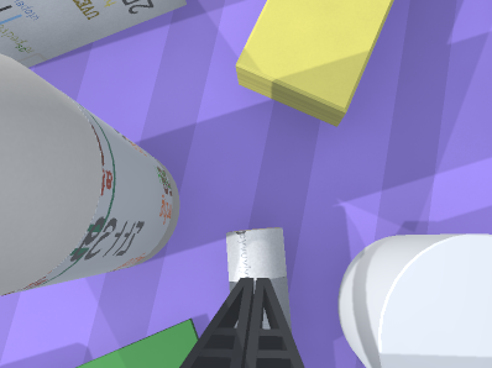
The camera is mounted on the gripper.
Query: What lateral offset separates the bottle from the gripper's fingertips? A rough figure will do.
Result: 1in to the left.
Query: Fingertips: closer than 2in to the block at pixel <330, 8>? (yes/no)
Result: No.
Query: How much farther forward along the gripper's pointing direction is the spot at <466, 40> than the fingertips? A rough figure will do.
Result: 3in.
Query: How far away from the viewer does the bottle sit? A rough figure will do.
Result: 3in.
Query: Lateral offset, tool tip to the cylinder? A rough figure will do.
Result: 2in to the right.
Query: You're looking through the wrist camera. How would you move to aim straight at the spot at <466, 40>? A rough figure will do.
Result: 3in to the right, then 3in up.
